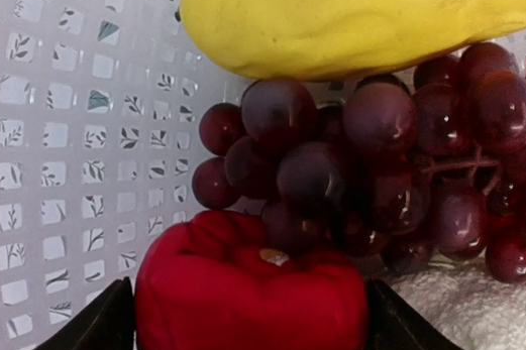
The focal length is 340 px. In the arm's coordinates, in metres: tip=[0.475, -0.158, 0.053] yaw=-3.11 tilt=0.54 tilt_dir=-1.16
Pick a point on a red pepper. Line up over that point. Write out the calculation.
Red pepper: pixel (250, 292)
Going straight down, the gripper lands at: (248, 299)
Offset right in the image ≈ 0.004 m
Offset up in the image ≈ 0.011 m
Image right, in the arm's axes = (cos(yaw), sin(yaw)) = (cos(-3.11), sin(-3.11)) = (-1.000, -0.032)
Image up, in the arm's axes = (-sin(yaw), cos(yaw)) = (0.032, -1.000)
Move = offset right × image right + offset up × image up = 0.004 × (-1.000, -0.032) + 0.011 × (0.032, -1.000) = (-0.004, -0.011) m
Target = tip + move = (0.475, -0.158) + (-0.004, -0.011) = (0.471, -0.169) m
Length of the move = √((-0.004)² + (-0.011)²) = 0.012 m
Lined up before moving (within 0.02 m)? 0.012 < 0.02, so yes
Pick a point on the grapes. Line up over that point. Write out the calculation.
Grapes: pixel (402, 181)
Going straight down, the gripper lands at: (248, 299)
Offset right in the image ≈ 0.041 m
Offset up in the image ≈ 0.037 m
Image right, in the arm's axes = (cos(yaw), sin(yaw)) = (cos(-3.11), sin(-3.11)) = (-1.000, -0.032)
Image up, in the arm's axes = (-sin(yaw), cos(yaw)) = (0.032, -1.000)
Move = offset right × image right + offset up × image up = 0.041 × (-1.000, -0.032) + 0.037 × (0.032, -1.000) = (-0.040, -0.038) m
Target = tip + move = (0.475, -0.158) + (-0.040, -0.038) = (0.435, -0.196) m
Length of the move = √((-0.040)² + (-0.038)²) = 0.055 m
Lined up before moving (within 0.02 m)? 0.055 ≥ 0.02, so no
